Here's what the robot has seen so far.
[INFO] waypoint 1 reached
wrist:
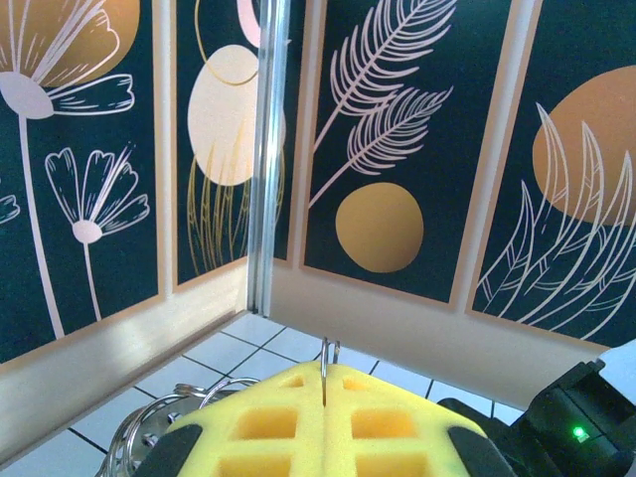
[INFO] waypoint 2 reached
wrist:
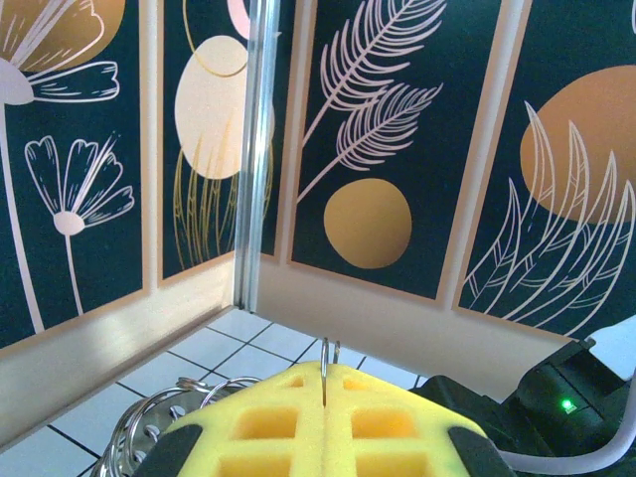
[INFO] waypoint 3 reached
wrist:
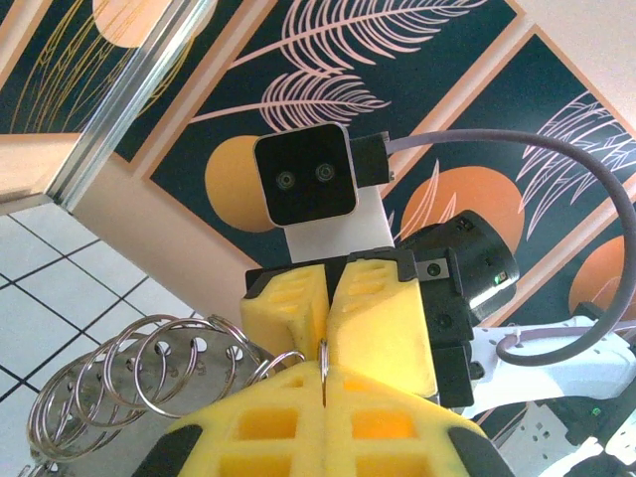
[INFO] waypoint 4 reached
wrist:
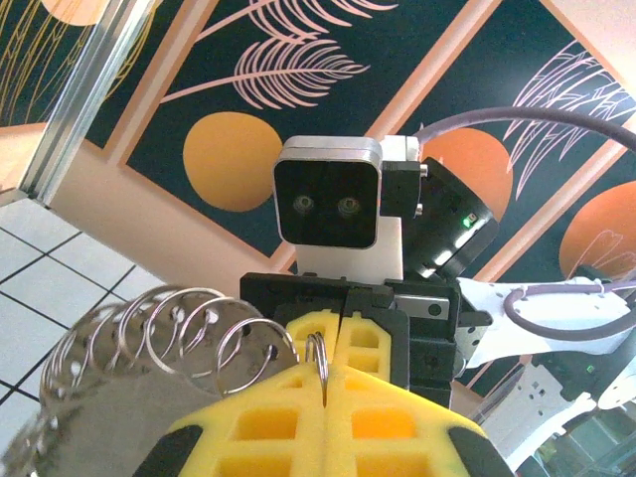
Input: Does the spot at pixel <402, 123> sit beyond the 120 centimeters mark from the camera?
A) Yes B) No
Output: B
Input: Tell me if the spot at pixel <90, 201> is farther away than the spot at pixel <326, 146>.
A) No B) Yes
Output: B
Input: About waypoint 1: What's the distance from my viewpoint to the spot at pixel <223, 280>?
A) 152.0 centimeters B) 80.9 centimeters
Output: B
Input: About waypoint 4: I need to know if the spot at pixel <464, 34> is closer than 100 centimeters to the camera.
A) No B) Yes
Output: B
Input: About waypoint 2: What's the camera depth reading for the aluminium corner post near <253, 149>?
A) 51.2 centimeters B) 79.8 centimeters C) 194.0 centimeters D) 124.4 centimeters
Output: B
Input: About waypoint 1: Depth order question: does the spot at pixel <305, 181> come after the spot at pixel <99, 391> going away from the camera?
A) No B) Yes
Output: B
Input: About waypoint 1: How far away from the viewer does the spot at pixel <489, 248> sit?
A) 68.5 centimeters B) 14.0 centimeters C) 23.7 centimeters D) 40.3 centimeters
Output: A
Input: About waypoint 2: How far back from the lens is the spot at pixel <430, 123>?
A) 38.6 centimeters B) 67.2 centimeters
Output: B
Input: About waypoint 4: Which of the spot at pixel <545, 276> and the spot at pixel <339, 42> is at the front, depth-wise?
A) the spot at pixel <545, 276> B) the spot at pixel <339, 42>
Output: B
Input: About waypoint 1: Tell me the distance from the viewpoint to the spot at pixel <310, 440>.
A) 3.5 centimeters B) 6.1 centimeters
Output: B
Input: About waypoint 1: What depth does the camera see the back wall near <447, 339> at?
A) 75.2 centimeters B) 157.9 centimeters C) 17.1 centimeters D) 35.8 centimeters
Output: A
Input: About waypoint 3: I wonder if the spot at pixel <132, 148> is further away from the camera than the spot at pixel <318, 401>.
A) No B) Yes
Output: B
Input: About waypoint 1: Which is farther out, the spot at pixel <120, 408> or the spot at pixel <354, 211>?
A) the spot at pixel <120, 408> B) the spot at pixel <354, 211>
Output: B
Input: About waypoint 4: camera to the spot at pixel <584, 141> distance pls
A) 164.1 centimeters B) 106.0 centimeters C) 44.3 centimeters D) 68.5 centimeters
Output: D
